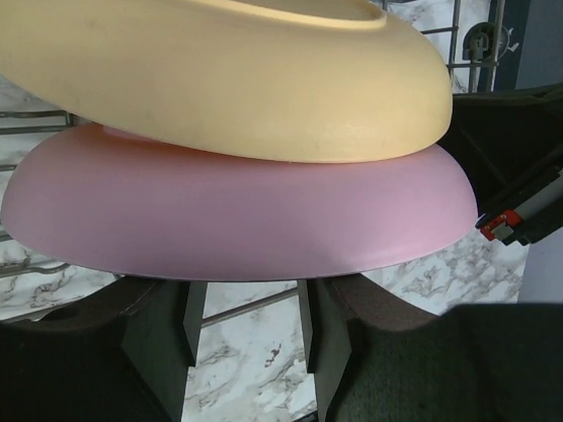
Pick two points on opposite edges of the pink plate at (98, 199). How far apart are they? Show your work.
Physical size ~ 14.4 cm
Opposite edges: (5, 193), (473, 223)
Size in pixels = sqrt((473 - 5)**2 + (223 - 193)**2) = 469 px
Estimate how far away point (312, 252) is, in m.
0.10
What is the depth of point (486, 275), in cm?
59.1
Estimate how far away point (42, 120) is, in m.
0.22
